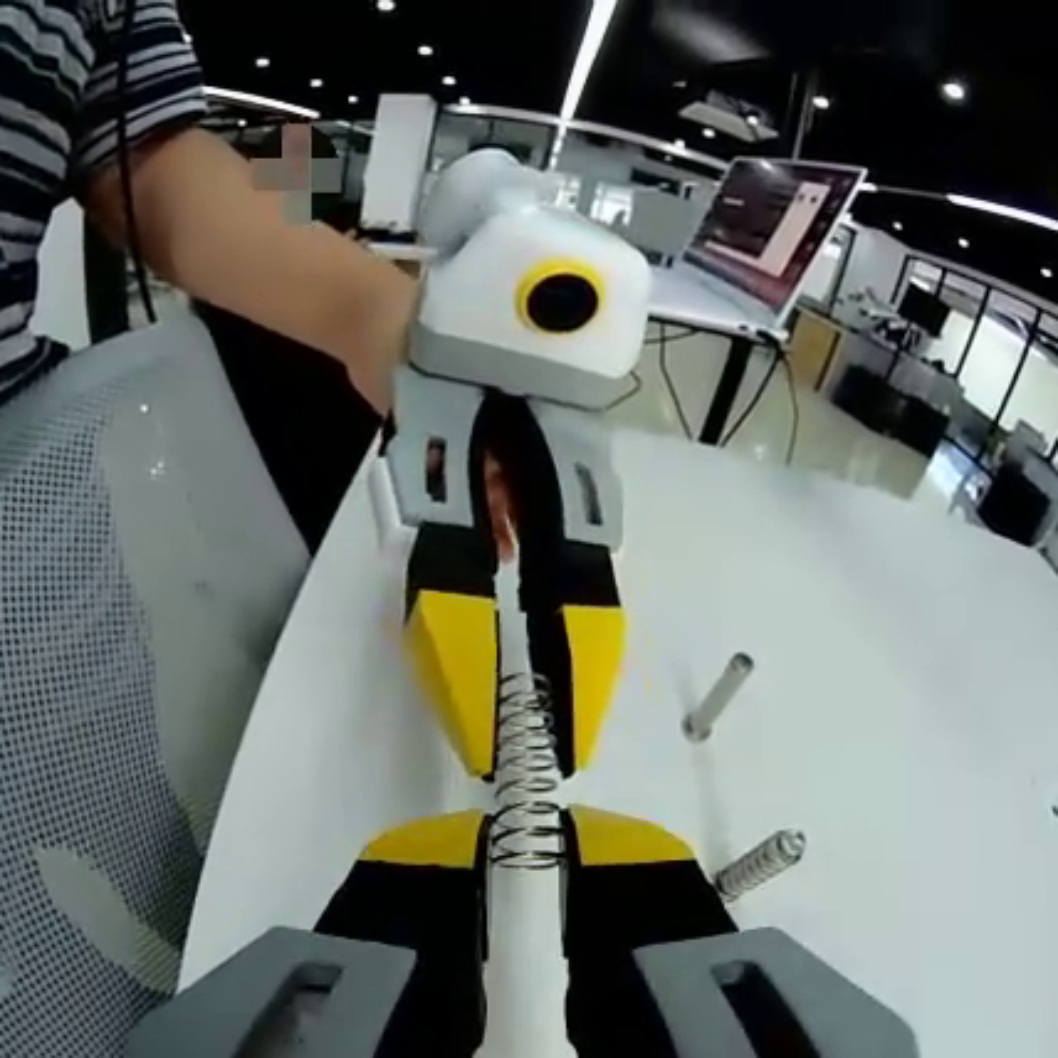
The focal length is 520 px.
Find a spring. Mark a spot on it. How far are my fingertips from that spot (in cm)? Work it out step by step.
Where the fingertips would meet: at (523, 824), depth ≈ 12.5 cm
Spring: at (527, 829), depth ≈ 11.7 cm
Ahead = object depth − fingertip depth = 11.7 − 12.5 = -0.8 cm
Right of the fingertips ≈ 0.1 cm
Down from the fingertips ≈ -0.3 cm
Total distance = √(ahead² + right² + down²) = √((-0.8)² + 0.1² + (-0.3)²) = 0.9 cm
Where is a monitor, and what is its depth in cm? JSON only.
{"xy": [774, 211], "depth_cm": 49.1}
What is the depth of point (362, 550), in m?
0.334
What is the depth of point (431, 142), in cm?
374.5
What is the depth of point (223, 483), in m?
0.251
